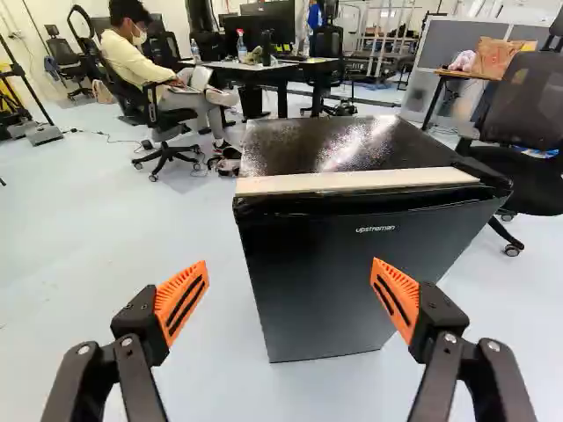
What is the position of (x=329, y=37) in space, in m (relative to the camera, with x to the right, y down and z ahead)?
(0.419, -1.915, 2.185)

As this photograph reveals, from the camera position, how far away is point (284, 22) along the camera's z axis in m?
1.775

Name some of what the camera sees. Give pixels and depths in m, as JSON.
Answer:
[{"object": "upright fridge", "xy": [352, 263], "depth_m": 0.428}, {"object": "pale strip", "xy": [352, 183], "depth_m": 0.361}, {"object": "dark table", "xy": [303, 69], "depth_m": 1.840}]

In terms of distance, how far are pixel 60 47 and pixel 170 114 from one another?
181.72 inches

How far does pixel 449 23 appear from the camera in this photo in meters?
2.219

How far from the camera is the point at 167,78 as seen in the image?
1.309 meters

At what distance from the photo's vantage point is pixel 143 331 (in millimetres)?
109

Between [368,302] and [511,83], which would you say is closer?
[368,302]

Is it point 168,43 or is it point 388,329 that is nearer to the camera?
point 388,329

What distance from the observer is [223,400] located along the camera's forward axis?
74.6cm

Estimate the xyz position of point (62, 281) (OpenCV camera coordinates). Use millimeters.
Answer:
(-1247, 344, 1118)

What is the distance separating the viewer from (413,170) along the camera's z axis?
39.2 centimetres

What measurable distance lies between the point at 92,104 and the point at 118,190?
383.1cm

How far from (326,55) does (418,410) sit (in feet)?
9.553

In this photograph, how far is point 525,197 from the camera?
0.966 meters

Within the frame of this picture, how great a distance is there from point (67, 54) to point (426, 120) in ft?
21.002

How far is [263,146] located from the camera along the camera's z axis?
1.552 ft

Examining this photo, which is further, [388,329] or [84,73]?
[84,73]
